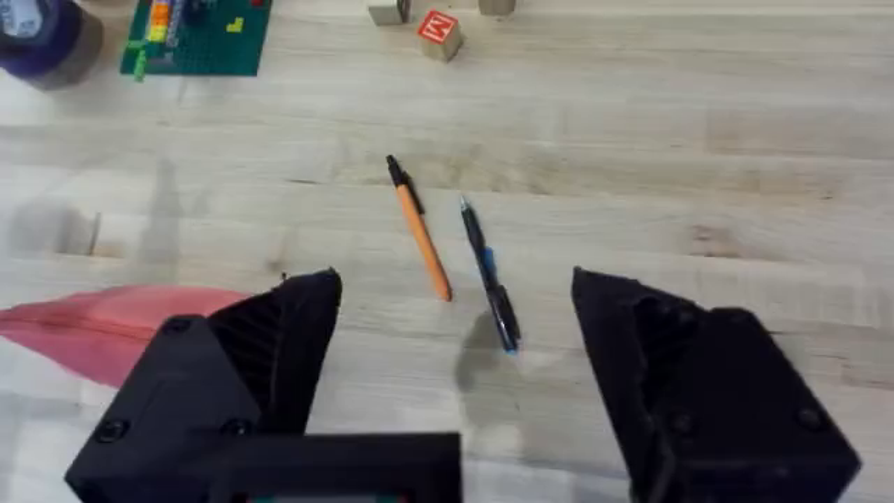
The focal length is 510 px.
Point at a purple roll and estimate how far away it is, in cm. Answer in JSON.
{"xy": [46, 30], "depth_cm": 51.7}
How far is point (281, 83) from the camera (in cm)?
52.2
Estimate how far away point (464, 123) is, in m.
0.48
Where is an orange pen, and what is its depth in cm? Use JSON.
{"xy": [423, 243], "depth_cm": 45.1}
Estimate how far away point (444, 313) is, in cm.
44.1
